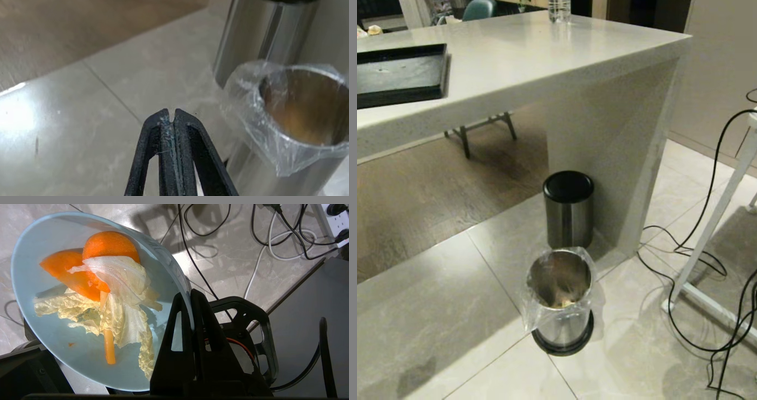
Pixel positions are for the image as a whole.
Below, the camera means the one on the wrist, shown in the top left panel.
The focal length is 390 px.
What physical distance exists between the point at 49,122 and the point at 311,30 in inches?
29.77

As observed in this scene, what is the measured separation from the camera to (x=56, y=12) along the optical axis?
1.383m

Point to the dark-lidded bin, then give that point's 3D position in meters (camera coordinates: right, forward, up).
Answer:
(270,18), at (0.219, 0.956, 0.182)

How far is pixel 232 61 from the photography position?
109.5 centimetres

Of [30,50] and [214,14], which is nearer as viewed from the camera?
[30,50]

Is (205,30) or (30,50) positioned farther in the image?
(205,30)

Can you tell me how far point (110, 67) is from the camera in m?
1.194

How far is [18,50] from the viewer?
3.976 feet

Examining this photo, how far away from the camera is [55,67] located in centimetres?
117.1

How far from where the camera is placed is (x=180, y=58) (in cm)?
124.9

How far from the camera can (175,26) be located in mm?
1365

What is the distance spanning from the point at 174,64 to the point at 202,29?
20.7 cm

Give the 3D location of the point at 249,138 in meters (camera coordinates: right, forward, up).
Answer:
(0.126, 0.666, -0.070)

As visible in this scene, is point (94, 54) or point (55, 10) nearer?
point (94, 54)

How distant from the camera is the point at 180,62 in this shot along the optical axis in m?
1.235

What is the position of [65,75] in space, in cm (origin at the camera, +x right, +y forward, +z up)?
(-32.3, 114.3, 6.3)

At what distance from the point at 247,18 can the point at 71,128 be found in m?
0.520

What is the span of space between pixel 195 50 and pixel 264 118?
0.661m
